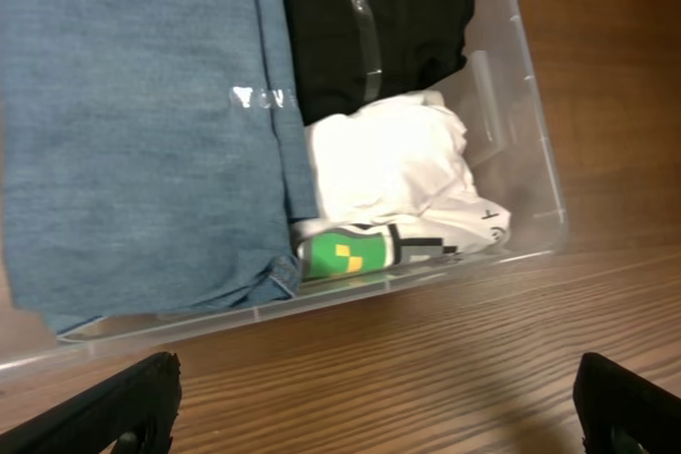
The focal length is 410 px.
fingertip-to-blue garment at 159,188 distance:
20.0cm.
fingertip-to-container at 489,92 distance:
30.5cm.
fingertip-to-black garment at 420,25 distance:
28.5cm.
